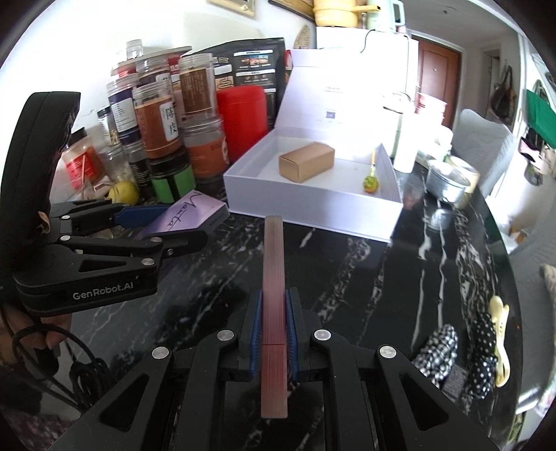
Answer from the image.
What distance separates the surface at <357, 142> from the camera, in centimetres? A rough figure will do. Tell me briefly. The surface at <357, 142> sits about 37 cm away.
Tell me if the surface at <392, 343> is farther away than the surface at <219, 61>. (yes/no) No
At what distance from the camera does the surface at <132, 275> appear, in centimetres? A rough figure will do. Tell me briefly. It's roughly 9 cm from the lens.
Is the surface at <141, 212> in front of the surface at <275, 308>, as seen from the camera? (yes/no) No
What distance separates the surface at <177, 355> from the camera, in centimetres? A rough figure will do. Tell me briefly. 6 cm or so.
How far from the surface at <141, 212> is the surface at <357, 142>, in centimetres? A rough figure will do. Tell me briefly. About 38 cm, straight-line.
